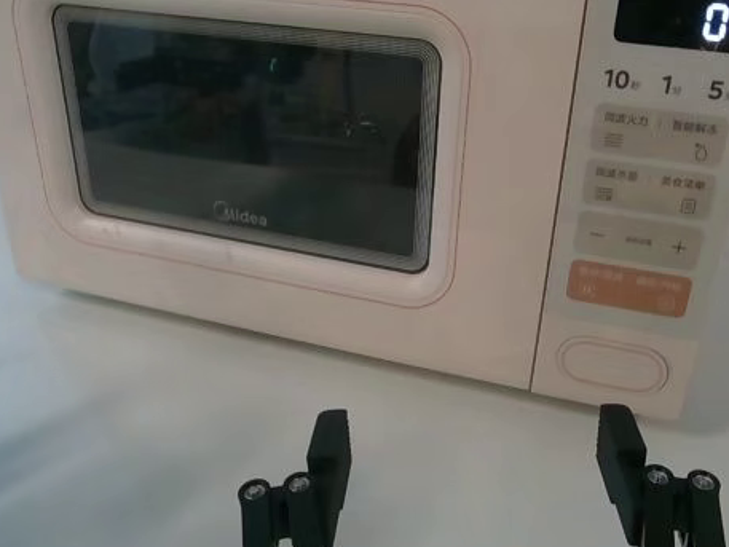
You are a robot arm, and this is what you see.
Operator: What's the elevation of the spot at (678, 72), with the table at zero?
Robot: ~19.4 cm.
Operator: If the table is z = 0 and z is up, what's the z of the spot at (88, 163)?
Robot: ~10.1 cm.
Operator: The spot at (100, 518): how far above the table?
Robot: ~0.0 cm.
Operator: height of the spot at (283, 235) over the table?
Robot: ~7.9 cm.
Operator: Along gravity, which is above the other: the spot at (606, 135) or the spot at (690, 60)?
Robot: The spot at (690, 60).
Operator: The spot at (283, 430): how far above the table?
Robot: ~0.0 cm.
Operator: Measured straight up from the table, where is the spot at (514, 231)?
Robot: ~10.8 cm.
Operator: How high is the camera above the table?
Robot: ~23.7 cm.
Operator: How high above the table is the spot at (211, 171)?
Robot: ~11.0 cm.
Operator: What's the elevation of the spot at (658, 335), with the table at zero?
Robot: ~6.5 cm.
